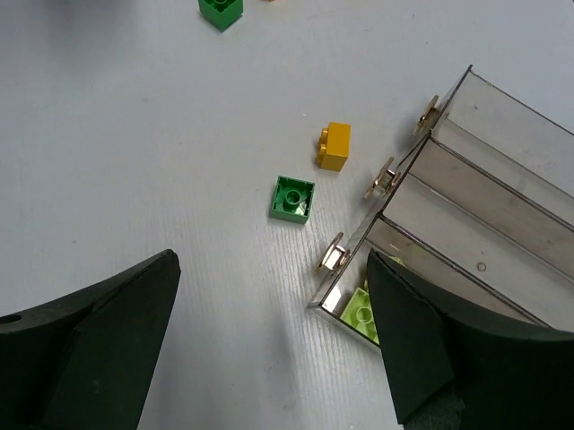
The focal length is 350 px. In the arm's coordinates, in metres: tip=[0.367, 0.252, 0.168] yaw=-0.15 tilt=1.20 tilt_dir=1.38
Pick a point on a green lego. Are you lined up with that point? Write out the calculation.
Green lego: pixel (293, 193)
Going straight down, the gripper lands at: (259, 294)
Error right in the image ≈ 0.026 m
Error up in the image ≈ 0.083 m
Image right, in the arm's axes = (cos(yaw), sin(yaw)) = (cos(-0.15), sin(-0.15)) = (0.989, -0.149)
Image up, in the arm's axes = (-sin(yaw), cos(yaw)) = (0.149, 0.989)
Move = error right × image right + error up × image up = 0.026 × (0.989, -0.149) + 0.083 × (0.149, 0.989) = (0.038, 0.078) m
New position = tip + move = (0.367, 0.252) + (0.038, 0.078) = (0.405, 0.330) m
Length of the move = √(0.038² + 0.078²) = 0.087 m
Lined up (within 0.02 m)? 0.087 ≥ 0.02, so no
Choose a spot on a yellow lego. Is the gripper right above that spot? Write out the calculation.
Yellow lego: pixel (335, 138)
Going straight down, the gripper lands at: (259, 294)
Error right in the image ≈ 0.059 m
Error up in the image ≈ 0.128 m
Image right, in the arm's axes = (cos(yaw), sin(yaw)) = (cos(-0.15), sin(-0.15)) = (0.989, -0.149)
Image up, in the arm's axes = (-sin(yaw), cos(yaw)) = (0.149, 0.989)
Move = error right × image right + error up × image up = 0.059 × (0.989, -0.149) + 0.128 × (0.149, 0.989) = (0.077, 0.118) m
New position = tip + move = (0.367, 0.252) + (0.077, 0.118) = (0.444, 0.370) m
Length of the move = √(0.077² + 0.118²) = 0.141 m
Lined up (within 0.02 m)? 0.141 ≥ 0.02, so no
